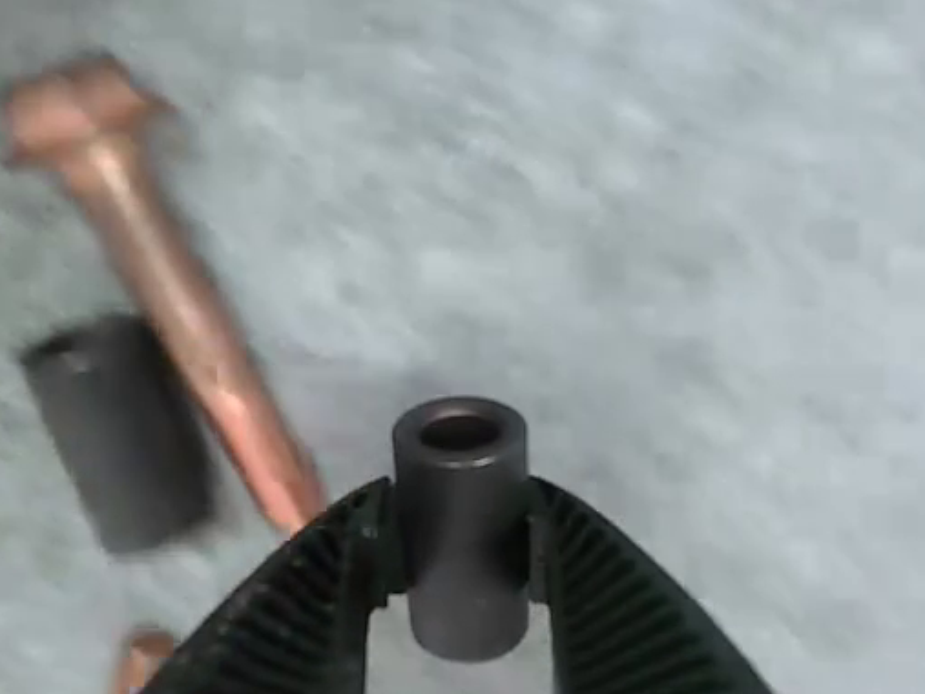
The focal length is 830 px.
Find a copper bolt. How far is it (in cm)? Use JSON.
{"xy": [165, 285], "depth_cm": 11.7}
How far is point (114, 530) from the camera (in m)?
0.128
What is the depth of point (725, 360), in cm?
13.9
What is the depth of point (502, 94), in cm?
11.6
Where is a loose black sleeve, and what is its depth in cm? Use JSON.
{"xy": [117, 437], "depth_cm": 12.1}
